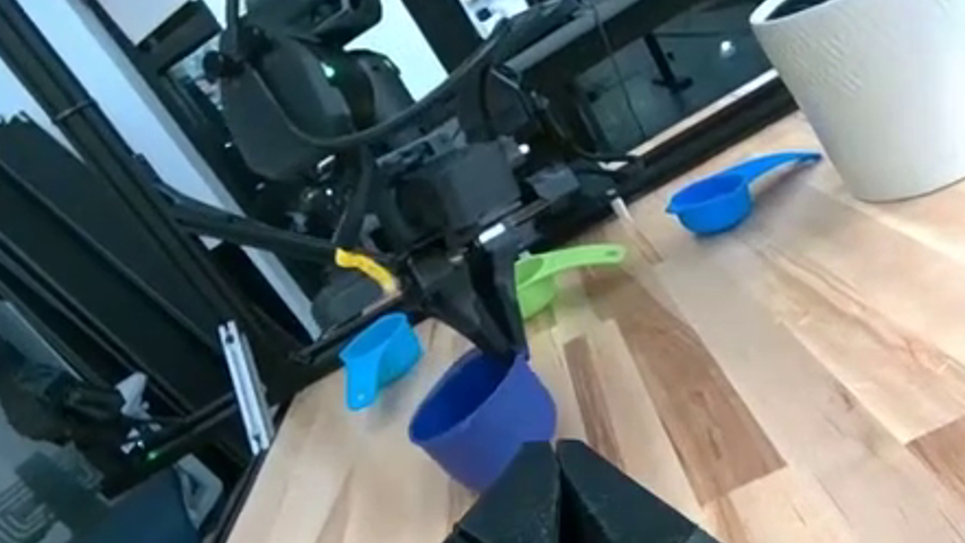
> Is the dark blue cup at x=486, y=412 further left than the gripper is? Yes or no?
yes
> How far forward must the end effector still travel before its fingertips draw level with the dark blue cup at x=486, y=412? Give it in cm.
26.6
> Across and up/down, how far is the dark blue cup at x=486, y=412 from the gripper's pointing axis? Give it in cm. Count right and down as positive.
-1.3, 11.9
